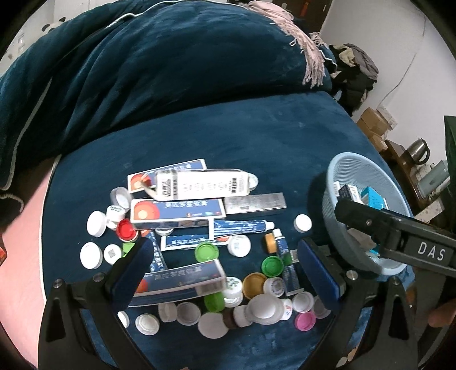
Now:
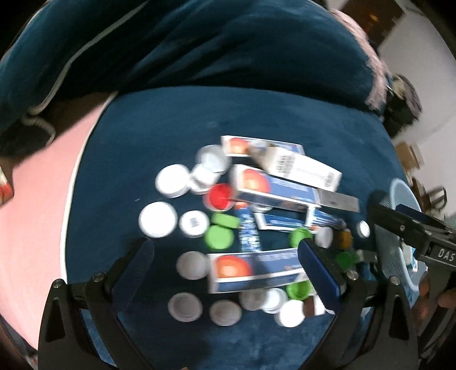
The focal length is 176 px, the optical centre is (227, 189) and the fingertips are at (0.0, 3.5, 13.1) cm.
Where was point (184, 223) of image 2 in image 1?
[105, 255]
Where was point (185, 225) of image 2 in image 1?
[106, 257]
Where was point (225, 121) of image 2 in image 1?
[137, 158]
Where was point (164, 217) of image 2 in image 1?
[94, 253]
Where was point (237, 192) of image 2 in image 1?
[133, 224]
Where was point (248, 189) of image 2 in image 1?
[138, 219]
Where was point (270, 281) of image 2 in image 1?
[164, 297]
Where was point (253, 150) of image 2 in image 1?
[146, 183]
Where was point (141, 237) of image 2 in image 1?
[84, 270]
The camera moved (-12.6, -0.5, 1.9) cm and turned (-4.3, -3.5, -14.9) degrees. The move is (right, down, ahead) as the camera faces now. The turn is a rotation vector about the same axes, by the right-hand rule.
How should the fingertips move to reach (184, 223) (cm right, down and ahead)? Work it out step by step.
In image 1: (105, 255)
Lens distortion: too large to triangulate
Depth ≈ 18.4 cm
Right of the camera = (x - centre x) · depth / focal length = (184 - 227) · 18.4 / 176 = -4.5 cm
Down from the camera = (y - centre y) · depth / focal length = (223 - 189) · 18.4 / 176 = 3.6 cm
Offset = (right, down, depth) - fingertips = (-4.5, 3.6, 18.4) - (0.0, 3.5, 13.1) = (-4.5, 0.1, 5.3) cm
Between the fingers? no
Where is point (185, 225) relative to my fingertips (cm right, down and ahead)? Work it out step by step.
In image 1: (106, 257)
Lens distortion: too large to triangulate
Depth ≈ 18.3 cm
Right of the camera = (x - centre x) · depth / focal length = (185 - 227) · 18.3 / 176 = -4.4 cm
Down from the camera = (y - centre y) · depth / focal length = (225 - 189) · 18.3 / 176 = 3.7 cm
Offset = (right, down, depth) - fingertips = (-4.4, 3.7, 18.3) - (0.0, 3.5, 13.1) = (-4.4, 0.2, 5.2) cm
Between the fingers? no
